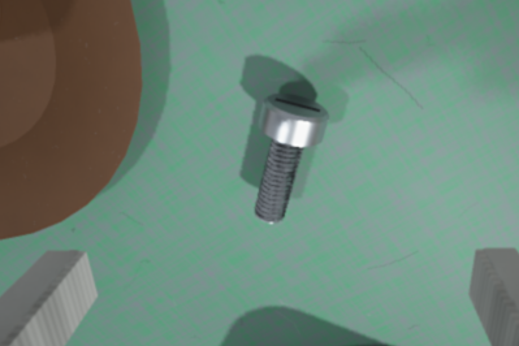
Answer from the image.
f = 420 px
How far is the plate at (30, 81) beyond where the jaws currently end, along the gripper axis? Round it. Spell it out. eleven centimetres
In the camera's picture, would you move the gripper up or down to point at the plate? up
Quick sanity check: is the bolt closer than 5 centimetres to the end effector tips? no
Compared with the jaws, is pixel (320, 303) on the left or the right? right
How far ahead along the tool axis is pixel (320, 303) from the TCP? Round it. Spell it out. eleven centimetres
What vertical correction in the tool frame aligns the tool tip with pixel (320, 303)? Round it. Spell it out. twelve centimetres down
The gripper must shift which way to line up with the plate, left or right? left
